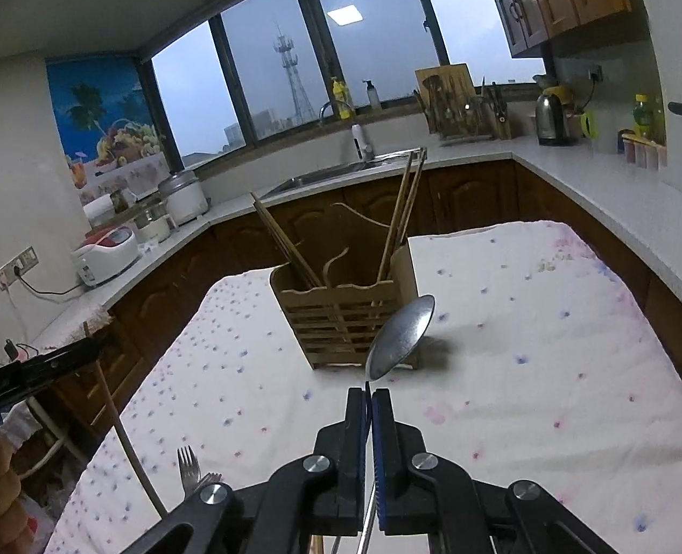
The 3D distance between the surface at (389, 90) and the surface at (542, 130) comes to 38.3 inches.
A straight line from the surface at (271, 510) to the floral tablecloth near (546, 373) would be 13.0 inches long.
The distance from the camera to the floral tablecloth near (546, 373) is 11.4 inches.
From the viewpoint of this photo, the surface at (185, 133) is 83.6 inches away.
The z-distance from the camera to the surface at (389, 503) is 2.5 inches.
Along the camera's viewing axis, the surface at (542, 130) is 43.7 inches out.
